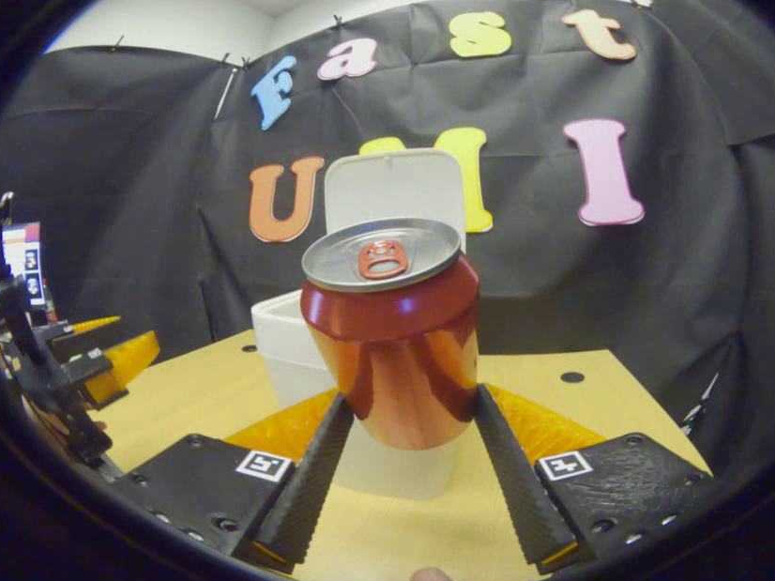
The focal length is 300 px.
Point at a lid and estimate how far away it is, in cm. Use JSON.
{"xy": [387, 253], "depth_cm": 9.2}
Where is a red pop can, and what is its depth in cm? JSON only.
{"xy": [390, 293], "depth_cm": 8.0}
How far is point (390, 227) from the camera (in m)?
0.11
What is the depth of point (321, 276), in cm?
8.5
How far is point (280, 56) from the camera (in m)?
0.88
